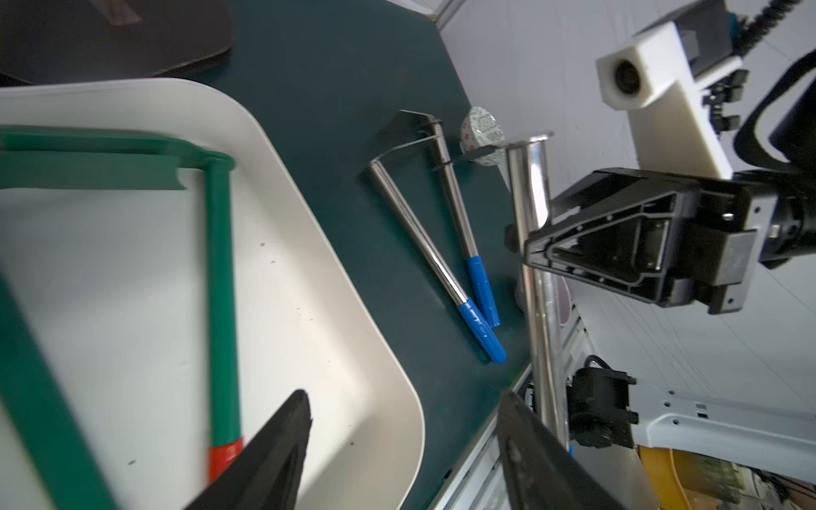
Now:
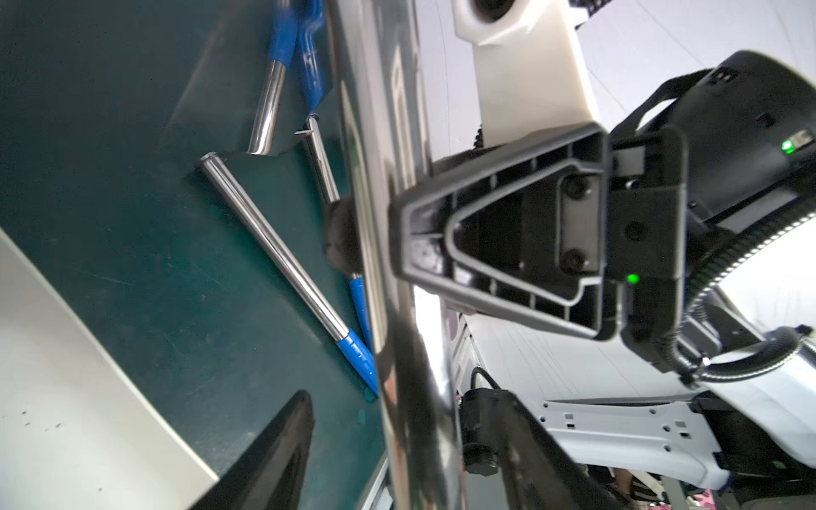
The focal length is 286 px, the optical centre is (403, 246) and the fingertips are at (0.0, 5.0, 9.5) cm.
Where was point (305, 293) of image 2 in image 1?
[435, 265]
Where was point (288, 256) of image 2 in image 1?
[424, 235]
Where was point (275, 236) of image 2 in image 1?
[415, 219]
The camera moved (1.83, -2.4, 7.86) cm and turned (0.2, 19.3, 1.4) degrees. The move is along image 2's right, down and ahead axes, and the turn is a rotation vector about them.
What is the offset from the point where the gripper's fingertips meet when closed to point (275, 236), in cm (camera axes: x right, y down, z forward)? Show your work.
Same point in image 1: (415, 219)
Lens distortion: small
With the camera's turn undone = (415, 219) rotated by (-0.2, -19.3, -1.4) degrees = (315, 220)
Disparity in x = 315 - 275 = 40 px
Pixels from centre = 315 - 403 = -88 px
Depth = (focal length * move right - pixels from centre * move ahead) / disparity = (286 * 1.83 - (-88) * 7.86) / 40 = (523.38 - (-691.68)) / 40 = 1215.06 / 40 = 30.4 cm
Right of the camera = (x - centre x) * depth / focal length = (275 - 403) * 30.4 / 286 = -13.6 cm
Down from the camera = (y - centre y) * depth / focal length = (236 - 246) * 30.4 / 286 = -1.1 cm
Offset = (right, down, depth) - fingertips = (-13.6, -1.1, 30.4) - (0.0, 5.0, 9.5) = (-13.6, -6.1, 20.9) cm
Would the fingertips close on that exact spot? no
